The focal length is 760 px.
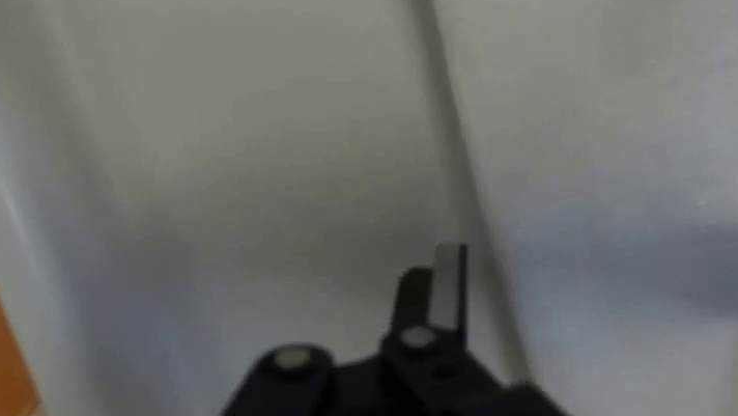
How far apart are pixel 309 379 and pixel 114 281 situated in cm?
7.6

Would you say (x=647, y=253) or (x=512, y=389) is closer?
(x=512, y=389)

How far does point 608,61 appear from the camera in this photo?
158 mm

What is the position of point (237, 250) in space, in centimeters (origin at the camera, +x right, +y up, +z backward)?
(-2.8, -0.9, -17.4)

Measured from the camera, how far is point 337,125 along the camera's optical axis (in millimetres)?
167

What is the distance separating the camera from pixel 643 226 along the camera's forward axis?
6.46 inches

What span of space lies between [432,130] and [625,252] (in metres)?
0.051

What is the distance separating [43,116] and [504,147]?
0.095m

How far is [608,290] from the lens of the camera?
0.168 m

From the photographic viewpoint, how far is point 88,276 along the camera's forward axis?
16.6 cm

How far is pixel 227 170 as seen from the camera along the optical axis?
17.1cm

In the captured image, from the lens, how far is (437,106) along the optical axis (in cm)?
16.4

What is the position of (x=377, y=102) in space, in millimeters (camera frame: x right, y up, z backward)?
(2, 23, -165)

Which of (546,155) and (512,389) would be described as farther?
(546,155)

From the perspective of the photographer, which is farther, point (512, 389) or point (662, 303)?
point (662, 303)

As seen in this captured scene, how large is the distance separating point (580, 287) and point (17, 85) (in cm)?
12.3

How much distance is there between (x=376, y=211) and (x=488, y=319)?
0.117ft

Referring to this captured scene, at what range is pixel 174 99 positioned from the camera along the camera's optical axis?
0.168 m

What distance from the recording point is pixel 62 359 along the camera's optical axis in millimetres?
157

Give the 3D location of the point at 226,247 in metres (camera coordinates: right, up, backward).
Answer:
(-0.031, -0.009, -0.174)

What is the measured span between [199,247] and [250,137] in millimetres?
27
